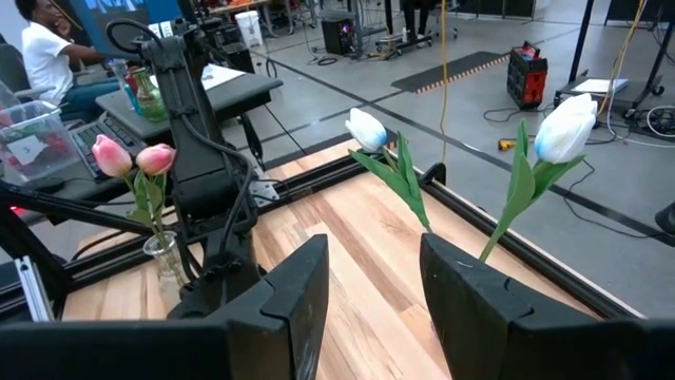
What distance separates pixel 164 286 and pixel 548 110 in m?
3.381

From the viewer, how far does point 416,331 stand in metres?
0.482

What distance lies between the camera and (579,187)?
208.6cm

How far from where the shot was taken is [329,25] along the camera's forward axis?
18.665 feet

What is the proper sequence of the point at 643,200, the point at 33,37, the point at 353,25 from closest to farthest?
the point at 643,200
the point at 33,37
the point at 353,25

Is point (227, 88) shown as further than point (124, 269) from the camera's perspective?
Yes

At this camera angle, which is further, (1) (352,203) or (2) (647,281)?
(2) (647,281)

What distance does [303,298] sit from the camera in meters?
0.067

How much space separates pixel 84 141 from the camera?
3.372 feet

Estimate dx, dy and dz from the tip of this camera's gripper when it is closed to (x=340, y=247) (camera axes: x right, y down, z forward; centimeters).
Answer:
(-1.3, 8.9, 53.9)

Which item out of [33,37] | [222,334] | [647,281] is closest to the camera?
[222,334]

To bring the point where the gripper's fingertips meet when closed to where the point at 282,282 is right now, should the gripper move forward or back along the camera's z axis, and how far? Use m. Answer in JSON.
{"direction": "back", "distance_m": 0.038}

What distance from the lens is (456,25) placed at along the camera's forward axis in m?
6.321

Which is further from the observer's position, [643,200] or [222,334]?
[643,200]

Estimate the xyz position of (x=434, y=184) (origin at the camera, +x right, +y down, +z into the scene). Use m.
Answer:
(0.202, -0.014, 0.744)

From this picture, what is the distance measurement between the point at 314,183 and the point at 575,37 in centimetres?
546.7

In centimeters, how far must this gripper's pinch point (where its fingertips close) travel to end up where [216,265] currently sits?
26.0

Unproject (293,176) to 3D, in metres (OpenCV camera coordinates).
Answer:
(-0.119, -0.035, 0.847)

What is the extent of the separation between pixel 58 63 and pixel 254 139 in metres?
2.302

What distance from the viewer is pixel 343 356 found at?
1.537 ft

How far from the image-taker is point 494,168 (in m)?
2.401

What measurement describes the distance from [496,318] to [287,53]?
22.349ft

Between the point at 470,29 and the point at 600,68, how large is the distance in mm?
2984

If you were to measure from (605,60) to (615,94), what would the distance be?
3.721 ft

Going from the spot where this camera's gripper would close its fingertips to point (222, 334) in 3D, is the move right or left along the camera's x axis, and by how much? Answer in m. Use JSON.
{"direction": "left", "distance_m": 0.023}

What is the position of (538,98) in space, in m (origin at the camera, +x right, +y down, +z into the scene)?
(1.769, -0.828, 3.034)

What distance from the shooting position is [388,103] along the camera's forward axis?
370.4cm
